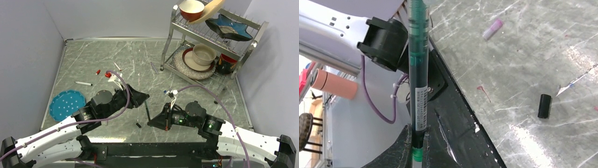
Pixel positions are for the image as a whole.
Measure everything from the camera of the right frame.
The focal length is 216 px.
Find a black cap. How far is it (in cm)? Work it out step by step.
Location: (543, 105)
Endpoints: (543, 118), (547, 94)
Apparent size = √((547 − 543)² + (118 − 94)²) = 24 px
Actual size ≈ 3.2 cm
Depth = focal length × actual size / apparent size = 216 × 3.2 / 24 = 28.8 cm
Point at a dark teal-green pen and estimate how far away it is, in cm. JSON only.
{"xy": [417, 66], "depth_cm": 10.8}
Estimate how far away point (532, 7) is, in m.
0.342
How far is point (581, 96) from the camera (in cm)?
25.7
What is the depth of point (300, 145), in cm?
160.1
